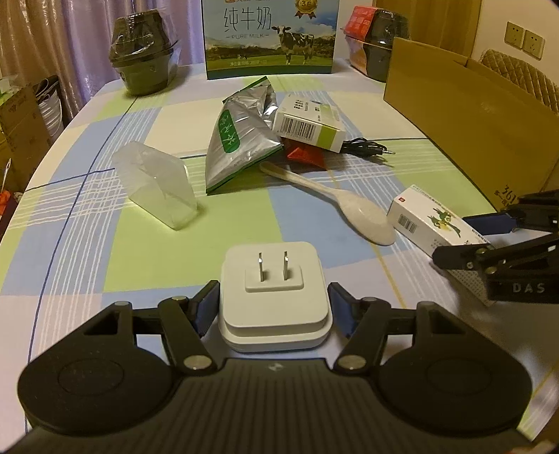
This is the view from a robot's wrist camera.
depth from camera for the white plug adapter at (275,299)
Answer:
135 millimetres
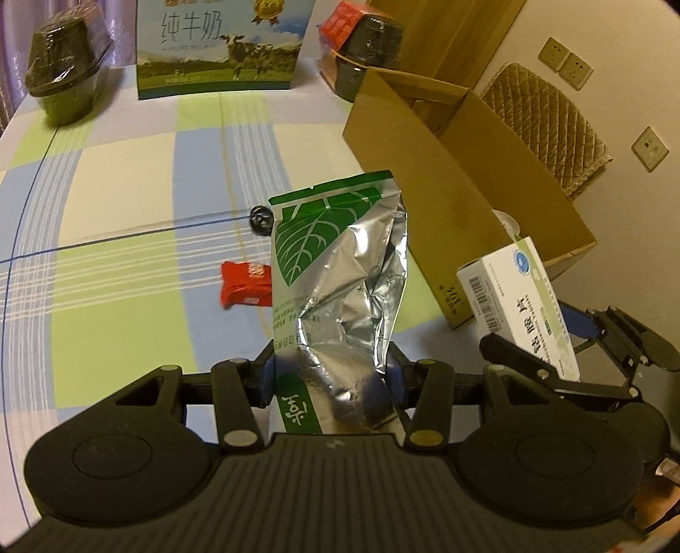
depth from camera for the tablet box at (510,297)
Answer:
176 millimetres
